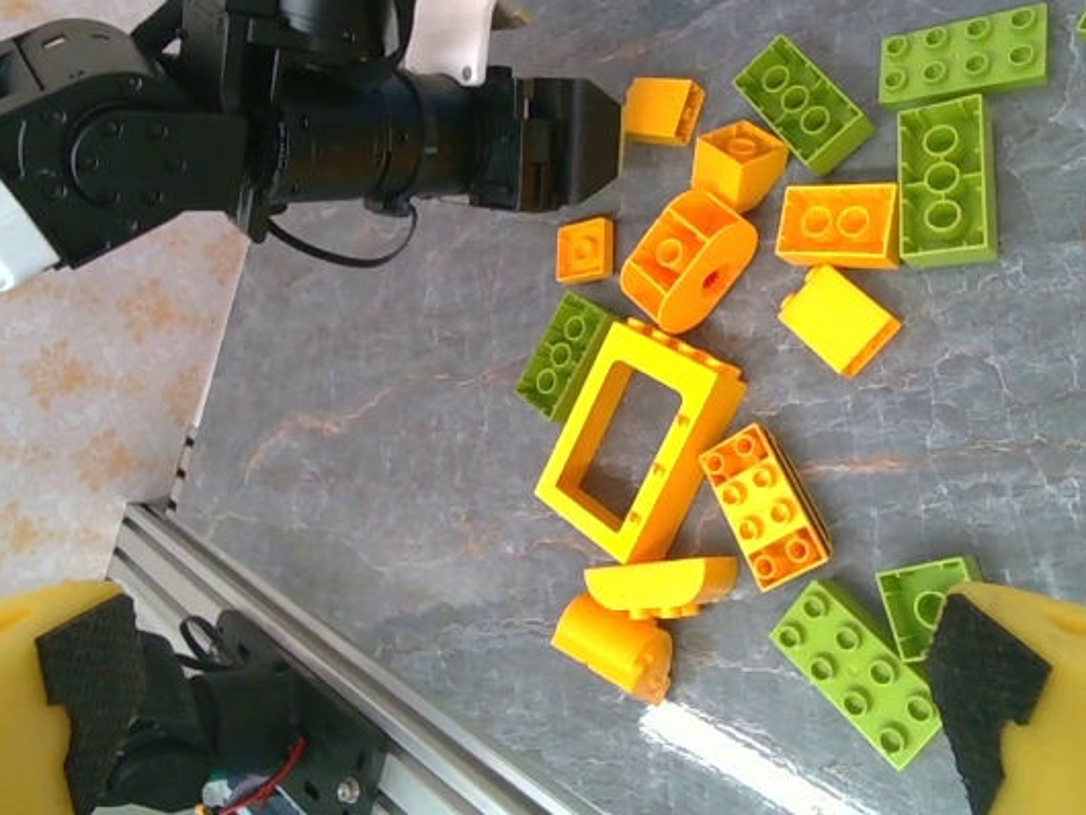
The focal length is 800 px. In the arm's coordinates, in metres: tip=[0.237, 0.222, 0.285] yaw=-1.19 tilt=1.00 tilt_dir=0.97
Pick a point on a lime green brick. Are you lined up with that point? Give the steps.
Lime green brick: pixel (994, 52)
Where the gripper would land, going straight down: (1026, 590)
Error right in the picture ≈ 0.028 m (measured parallel to the ground, though from here the point appears left of the landing spot)
Error up in the picture ≈ 0.210 m
Picture right, in the arm's axes = (cos(yaw), sin(yaw)) = (cos(-1.19), sin(-1.19)) = (0.372, -0.928)
Picture up, in the arm's axes = (-sin(yaw), cos(yaw)) = (0.928, 0.372)
Move = error right × picture right + error up × picture up = 0.028 × (0.372, -0.928) + 0.210 × (0.928, 0.372) = (0.205, 0.052) m
New position = tip + move = (0.237, 0.222) + (0.205, 0.052) = (0.442, 0.274) m
Distance to move = √(0.205² + 0.052²) = 0.211 m
Lined up (within 0.02 m)? 0.211 ≥ 0.02, so no
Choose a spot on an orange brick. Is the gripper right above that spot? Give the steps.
Orange brick: pixel (585, 252)
Where the gripper would land, going straight down: (1026, 590)
Error right in the picture ≈ -0.183 m
Error up in the picture ≈ 0.178 m
Picture right, in the arm's axes = (cos(yaw), sin(yaw)) = (cos(-1.19), sin(-1.19)) = (0.372, -0.928)
Picture up, in the arm's axes = (-sin(yaw), cos(yaw)) = (0.928, 0.372)
Move = error right × picture right + error up × picture up = -0.183 × (0.372, -0.928) + 0.178 × (0.928, 0.372) = (0.097, 0.236) m
New position = tip + move = (0.237, 0.222) + (0.097, 0.236) = (0.334, 0.458) m
Distance to move = √(0.097² + 0.236²) = 0.255 m
Lined up (within 0.02 m)? 0.255 ≥ 0.02, so no
